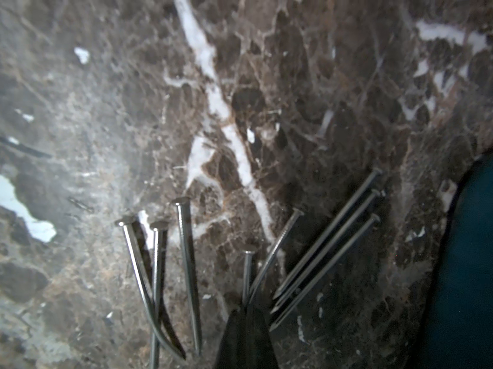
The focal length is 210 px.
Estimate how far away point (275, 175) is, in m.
0.093
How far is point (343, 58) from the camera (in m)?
0.087
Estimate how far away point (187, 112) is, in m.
0.080
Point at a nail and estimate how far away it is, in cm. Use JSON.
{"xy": [297, 213], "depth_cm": 9.9}
